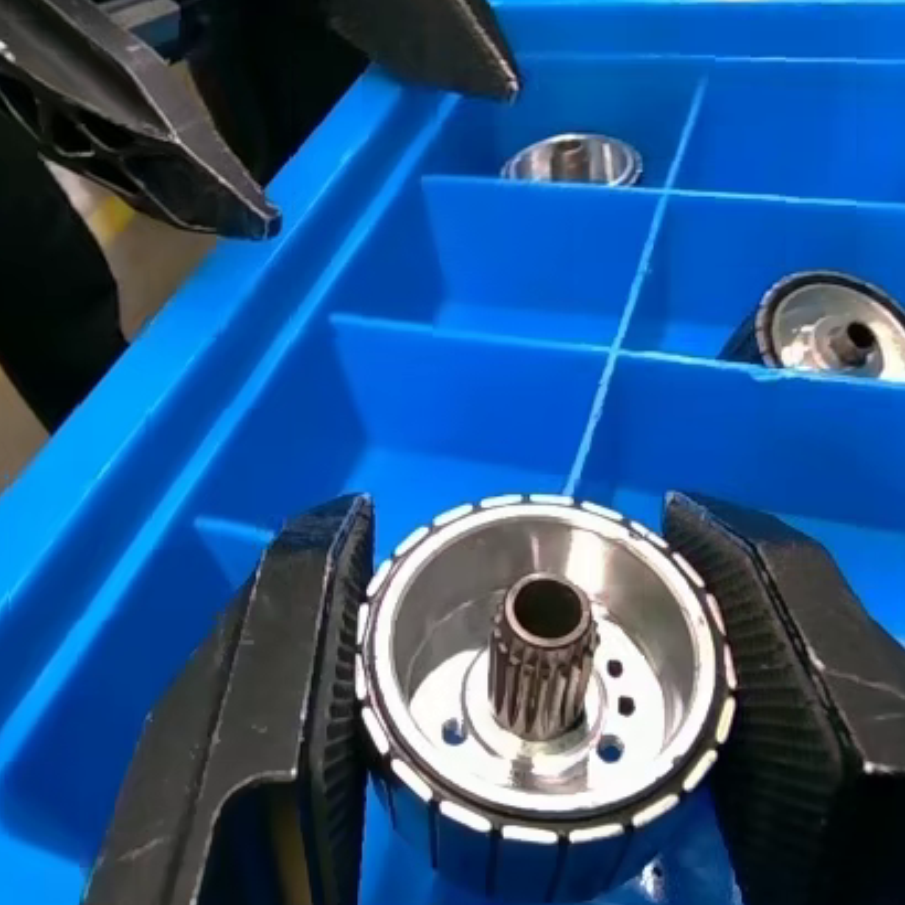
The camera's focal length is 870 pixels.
Q: Check whether the width of the metal roller is under 2 centimetres. Write 1 for yes and 0 for no.
A: 0
